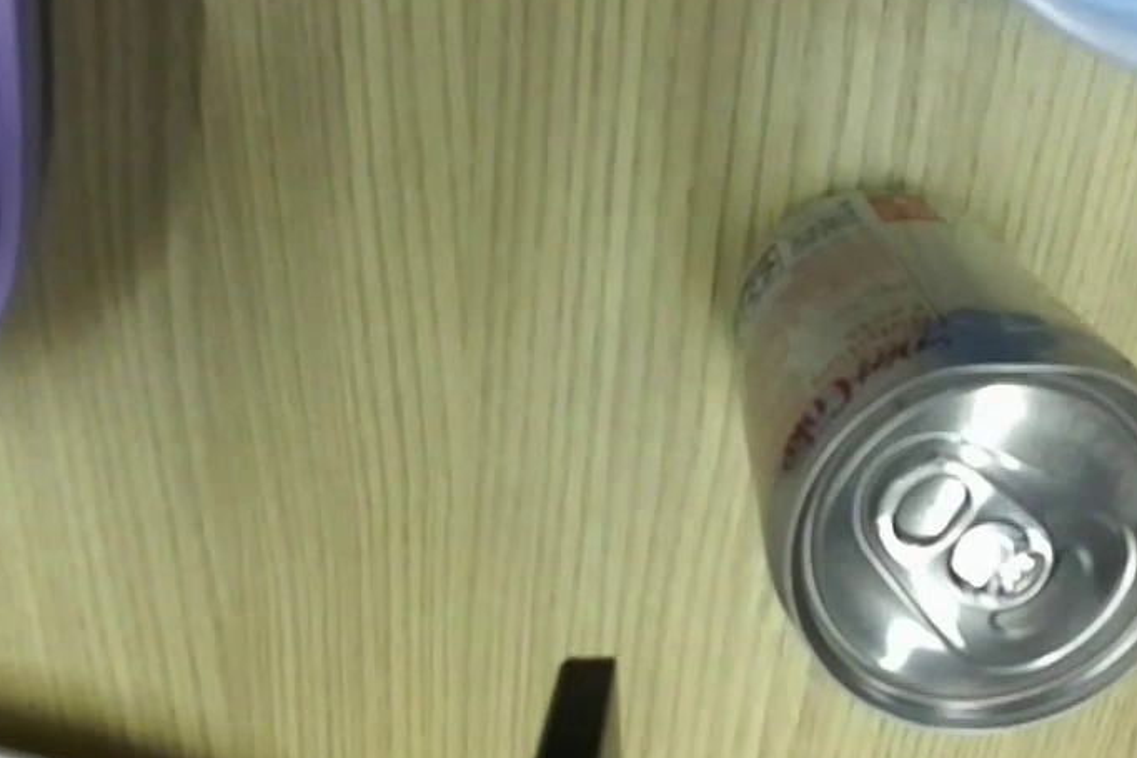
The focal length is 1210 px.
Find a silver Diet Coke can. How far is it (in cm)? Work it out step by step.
Location: (976, 508)
Opposite edges: (796, 627), (1071, 316)
Size in the image = √((1071 - 796)² + (627 - 316)²) = 415 px
Real size ≈ 5.3 cm
Depth = focal length × real size / size in the image = 1210 × 5.3 / 415 = 15.5 cm
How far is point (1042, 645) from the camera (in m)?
0.159
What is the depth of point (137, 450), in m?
0.254
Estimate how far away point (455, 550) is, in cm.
26.8
